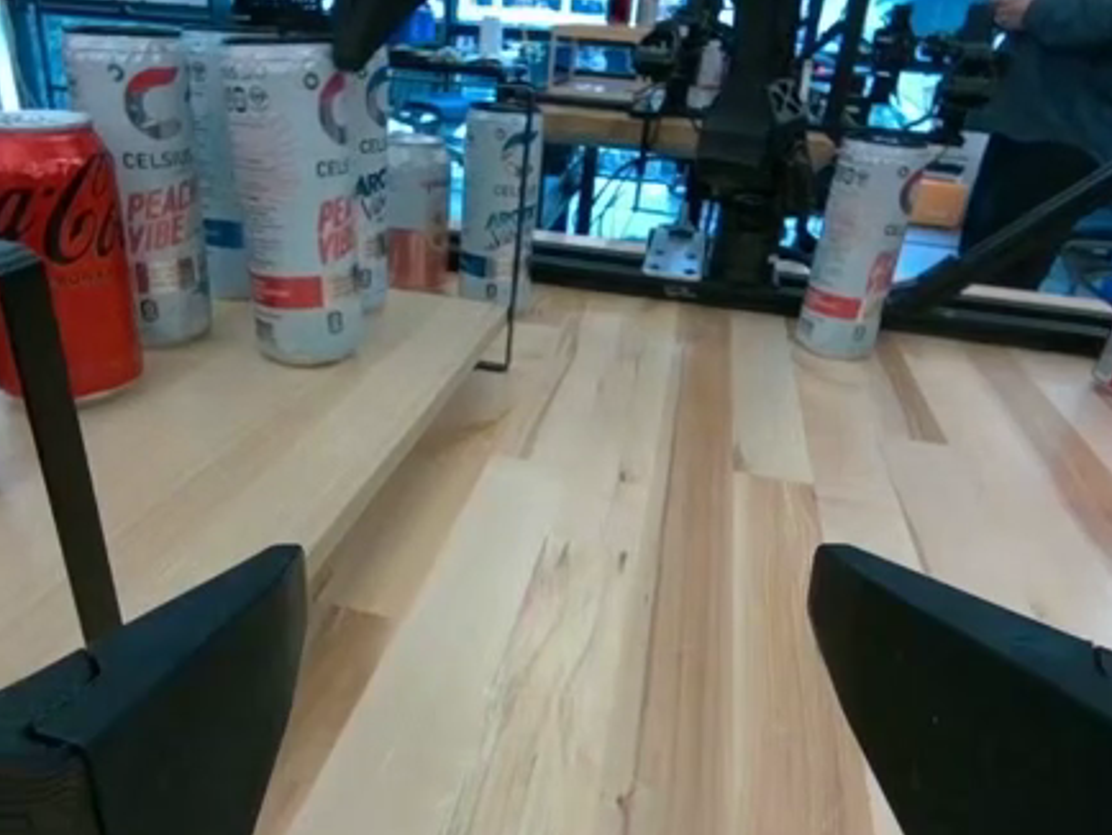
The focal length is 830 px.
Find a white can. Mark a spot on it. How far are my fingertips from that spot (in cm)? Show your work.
Where the fingertips would meet: pixel (560, 584), depth ≈ 11.0 cm
White can: pixel (126, 62), depth ≈ 38.0 cm
Ahead = object depth − fingertip depth = 38.0 − 11.0 = 27.0 cm
Right of the fingertips ≈ -17.5 cm
Down from the fingertips ≈ -19.3 cm
Distance = √(ahead² + right² + down²) = √(27.0² + (-17.5)² + (-19.3)²) = 37.5 cm
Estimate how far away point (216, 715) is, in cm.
7.9
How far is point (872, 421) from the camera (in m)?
0.537
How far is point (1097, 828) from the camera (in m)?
0.064
